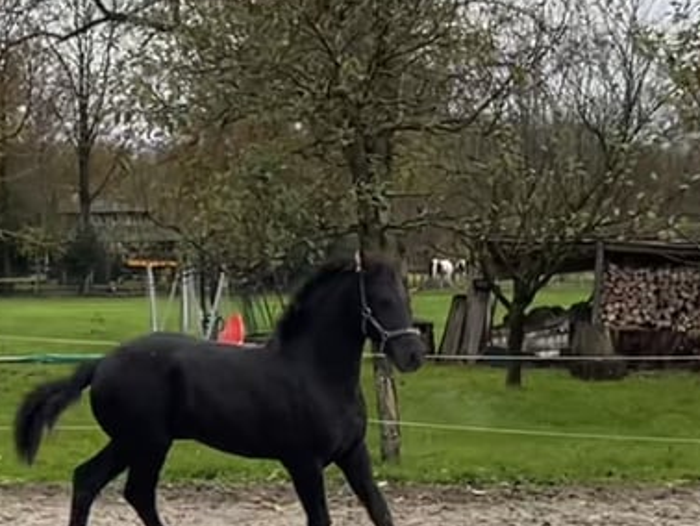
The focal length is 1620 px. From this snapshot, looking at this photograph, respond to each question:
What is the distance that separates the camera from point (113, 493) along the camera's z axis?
1208cm

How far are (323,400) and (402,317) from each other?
0.53m

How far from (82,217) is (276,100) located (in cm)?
4172

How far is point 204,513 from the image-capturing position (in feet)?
36.4

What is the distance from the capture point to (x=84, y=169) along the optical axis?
5175 centimetres

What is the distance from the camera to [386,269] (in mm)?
7538

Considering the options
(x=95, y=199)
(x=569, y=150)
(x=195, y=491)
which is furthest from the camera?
(x=95, y=199)

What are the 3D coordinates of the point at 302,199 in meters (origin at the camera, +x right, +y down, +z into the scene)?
(-0.38, -0.51, 12.97)

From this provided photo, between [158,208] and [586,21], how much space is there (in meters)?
9.46

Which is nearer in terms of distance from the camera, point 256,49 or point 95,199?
point 256,49

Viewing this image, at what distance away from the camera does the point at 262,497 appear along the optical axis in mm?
11882

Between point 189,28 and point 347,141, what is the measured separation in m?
1.58

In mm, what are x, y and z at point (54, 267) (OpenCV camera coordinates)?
(-9769, 154, 53549)

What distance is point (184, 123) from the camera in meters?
13.4

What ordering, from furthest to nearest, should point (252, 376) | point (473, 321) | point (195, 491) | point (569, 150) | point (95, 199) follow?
point (95, 199) > point (473, 321) > point (569, 150) > point (195, 491) > point (252, 376)

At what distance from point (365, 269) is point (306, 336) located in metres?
0.44

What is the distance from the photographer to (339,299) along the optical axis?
301 inches

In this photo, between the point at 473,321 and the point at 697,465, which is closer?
the point at 697,465

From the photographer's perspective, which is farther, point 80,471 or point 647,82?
point 647,82

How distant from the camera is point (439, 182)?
48.1 ft

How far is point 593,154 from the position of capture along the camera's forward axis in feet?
70.7

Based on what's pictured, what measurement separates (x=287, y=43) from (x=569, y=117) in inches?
401

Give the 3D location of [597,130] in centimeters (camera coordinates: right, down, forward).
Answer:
(310, -166, 2041)
